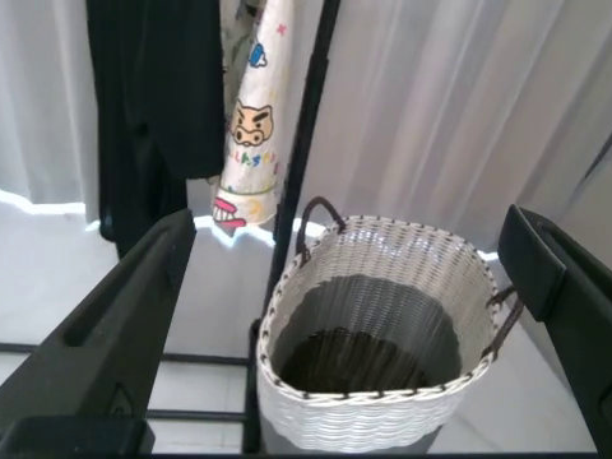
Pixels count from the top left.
pixel (46,293) rearward offset from pixel (176,436)	0.2 meters
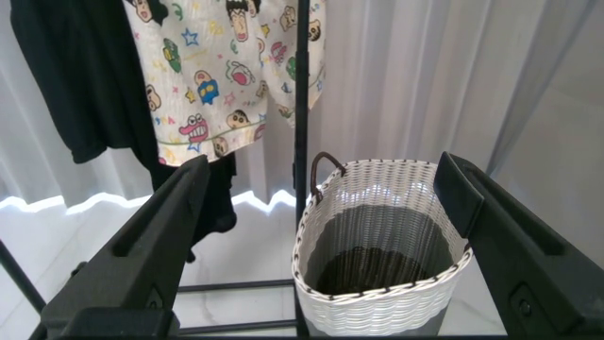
pixel (409,102) rearward offset from pixel (327,302)	0.9 meters
